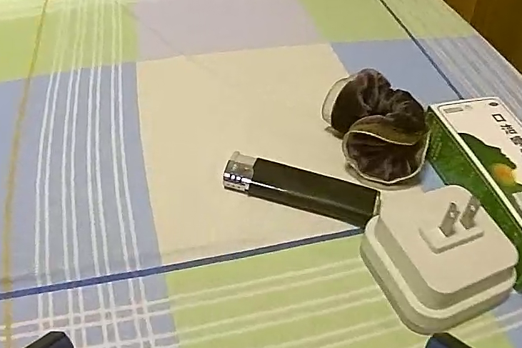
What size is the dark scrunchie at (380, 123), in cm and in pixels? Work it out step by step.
Physical size ~ 6.6 cm
Opposite edges: (354, 76), (408, 179)
Size in the image = sqrt((408 - 354)**2 + (179 - 76)**2) = 116 px
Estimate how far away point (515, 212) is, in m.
0.242
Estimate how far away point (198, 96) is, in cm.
33.4
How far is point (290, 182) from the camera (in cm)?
27.4
